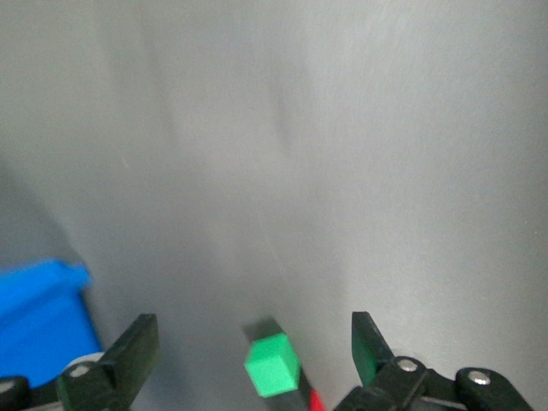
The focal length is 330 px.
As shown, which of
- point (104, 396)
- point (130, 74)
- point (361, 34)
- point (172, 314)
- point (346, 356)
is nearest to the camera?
point (104, 396)

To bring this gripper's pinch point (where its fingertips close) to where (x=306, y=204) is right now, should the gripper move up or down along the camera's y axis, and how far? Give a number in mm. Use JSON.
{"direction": "up", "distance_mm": 67}

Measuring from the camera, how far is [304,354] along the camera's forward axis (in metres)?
0.320

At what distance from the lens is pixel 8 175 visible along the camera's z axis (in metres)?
0.325

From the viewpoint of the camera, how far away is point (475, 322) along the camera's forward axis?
0.944 feet

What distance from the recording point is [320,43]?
26.0 centimetres

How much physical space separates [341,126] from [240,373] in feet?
0.852

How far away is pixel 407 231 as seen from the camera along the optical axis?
0.282 meters

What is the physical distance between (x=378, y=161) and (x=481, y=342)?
0.185m

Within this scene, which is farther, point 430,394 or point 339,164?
point 339,164

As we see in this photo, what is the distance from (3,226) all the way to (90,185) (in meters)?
0.112

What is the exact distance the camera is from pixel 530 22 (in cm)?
23.6

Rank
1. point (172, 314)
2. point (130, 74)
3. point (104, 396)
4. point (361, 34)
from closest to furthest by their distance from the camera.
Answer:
point (104, 396)
point (361, 34)
point (130, 74)
point (172, 314)

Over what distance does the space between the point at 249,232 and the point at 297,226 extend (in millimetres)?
45

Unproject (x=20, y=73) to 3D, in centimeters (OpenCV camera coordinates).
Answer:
(-23.4, -12.4, 30.1)

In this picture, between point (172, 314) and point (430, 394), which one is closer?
point (430, 394)

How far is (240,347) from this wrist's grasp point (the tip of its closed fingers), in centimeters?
18.7

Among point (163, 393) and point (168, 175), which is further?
point (163, 393)

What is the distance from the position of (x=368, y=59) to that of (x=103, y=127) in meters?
0.238

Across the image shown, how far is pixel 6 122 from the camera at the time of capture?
1.030 feet

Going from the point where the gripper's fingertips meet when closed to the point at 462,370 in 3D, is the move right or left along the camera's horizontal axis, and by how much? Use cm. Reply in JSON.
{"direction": "right", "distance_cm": 6.8}

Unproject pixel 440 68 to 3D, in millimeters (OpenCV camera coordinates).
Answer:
(125, -107, 251)

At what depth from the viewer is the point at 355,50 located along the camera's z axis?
258 mm

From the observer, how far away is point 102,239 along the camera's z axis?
0.327 m

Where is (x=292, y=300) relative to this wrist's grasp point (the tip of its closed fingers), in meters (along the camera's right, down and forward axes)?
(0.025, 0.024, 0.150)

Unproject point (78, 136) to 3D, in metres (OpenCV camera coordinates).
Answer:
(-0.185, -0.068, 0.306)

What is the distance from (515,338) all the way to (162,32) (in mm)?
399
